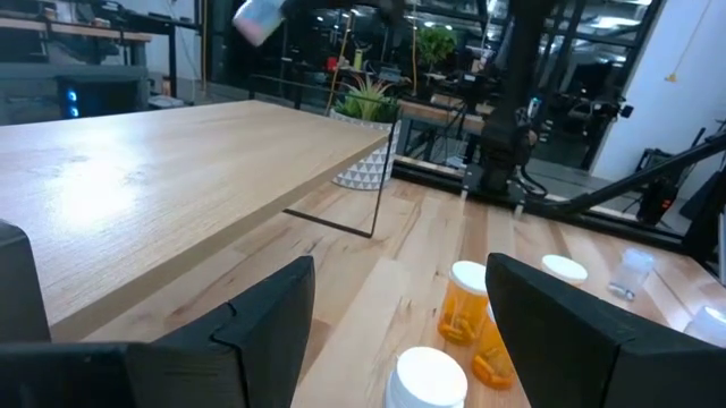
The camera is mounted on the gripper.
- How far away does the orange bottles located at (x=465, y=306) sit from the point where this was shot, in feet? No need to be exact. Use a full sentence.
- The orange bottles located at (x=465, y=306) lies at roughly 1 foot from the camera.
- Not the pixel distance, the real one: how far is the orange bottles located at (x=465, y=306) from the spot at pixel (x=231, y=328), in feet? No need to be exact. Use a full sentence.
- A string stretched from the orange bottles located at (x=465, y=306) to the spot at pixel (x=231, y=328) would measure 1 foot.
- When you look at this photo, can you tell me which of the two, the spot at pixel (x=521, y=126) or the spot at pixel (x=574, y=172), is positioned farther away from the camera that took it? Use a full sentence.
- Of the spot at pixel (x=521, y=126) and the spot at pixel (x=574, y=172), the more remote from the camera is the spot at pixel (x=574, y=172).
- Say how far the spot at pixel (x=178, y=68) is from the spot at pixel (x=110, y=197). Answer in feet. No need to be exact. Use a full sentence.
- Between the spot at pixel (x=178, y=68) and the spot at pixel (x=110, y=197), the distance is 14 feet.
